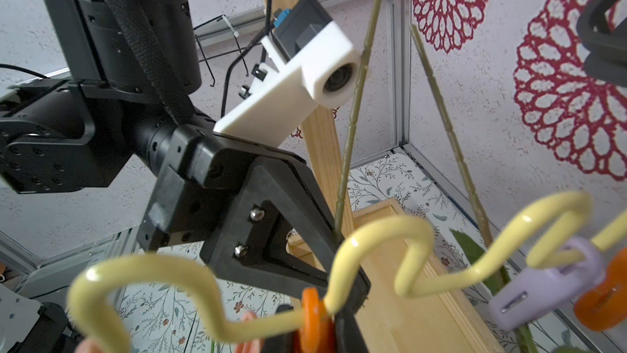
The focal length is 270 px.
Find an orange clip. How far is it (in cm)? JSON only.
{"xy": [315, 336], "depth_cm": 7.7}
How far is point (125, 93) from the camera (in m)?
0.16
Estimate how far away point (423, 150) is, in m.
0.69
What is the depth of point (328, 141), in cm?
37.6
